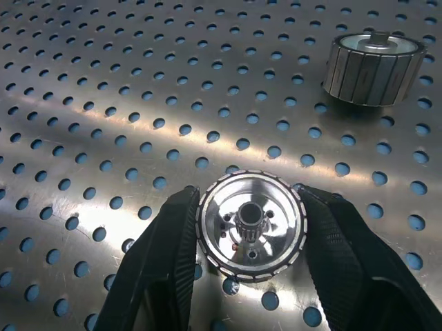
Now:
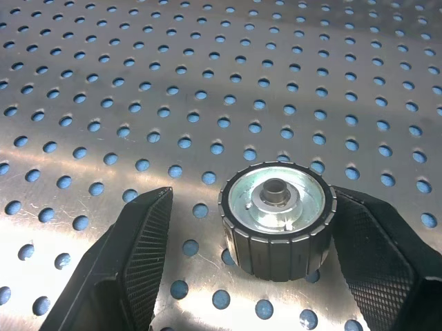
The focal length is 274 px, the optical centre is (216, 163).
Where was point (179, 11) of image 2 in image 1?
out of view
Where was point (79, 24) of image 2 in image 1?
out of view
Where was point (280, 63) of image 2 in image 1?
out of view
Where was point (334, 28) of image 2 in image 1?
out of view
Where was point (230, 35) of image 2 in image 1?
out of view
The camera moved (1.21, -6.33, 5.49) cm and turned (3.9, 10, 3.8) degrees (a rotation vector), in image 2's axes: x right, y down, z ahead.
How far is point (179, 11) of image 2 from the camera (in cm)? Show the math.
Match in image 1: out of view, so can't triangulate
Depth by eye ~ 19.5 cm
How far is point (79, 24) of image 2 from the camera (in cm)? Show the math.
Match in image 1: out of view, so can't triangulate
Depth by eye ~ 19.2 cm
